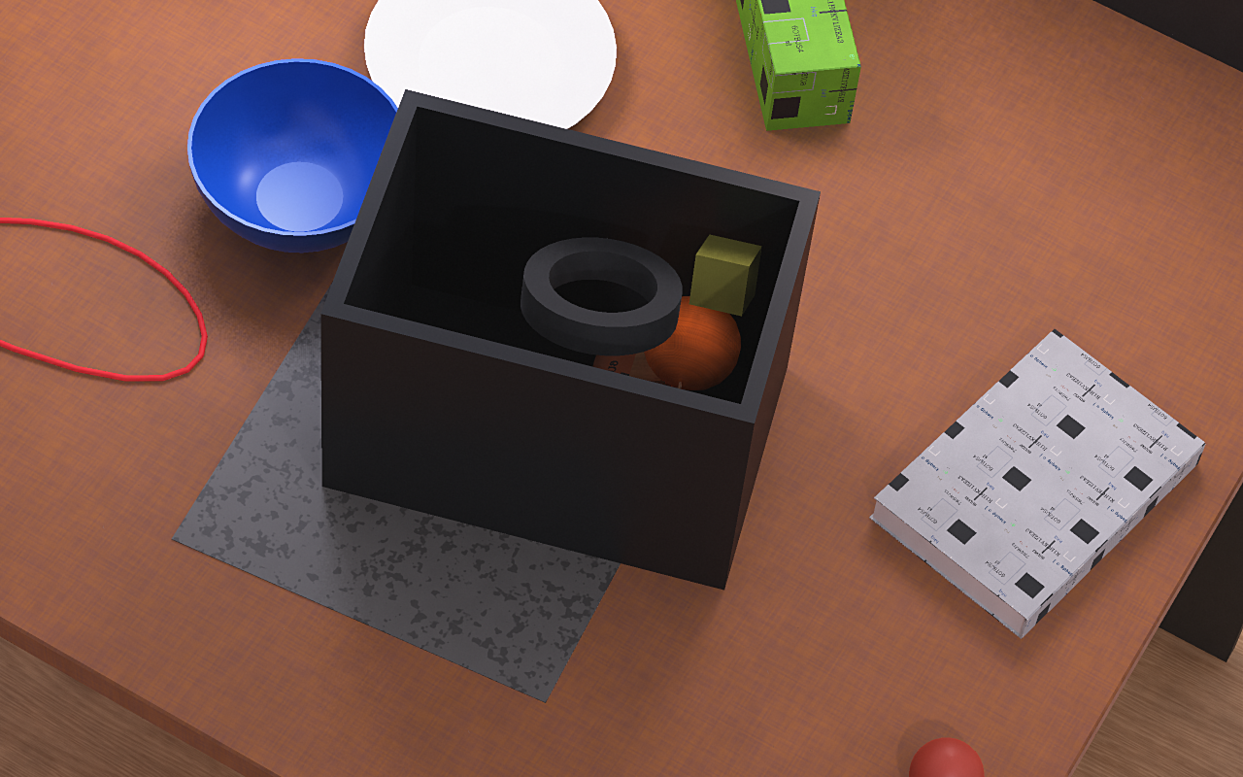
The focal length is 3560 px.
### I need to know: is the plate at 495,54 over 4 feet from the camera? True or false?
True

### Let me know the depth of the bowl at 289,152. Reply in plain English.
The camera sees the bowl at 289,152 at a depth of 8.9 feet.

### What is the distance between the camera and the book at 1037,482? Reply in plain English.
The book at 1037,482 has a depth from the camera of 8.5 feet.

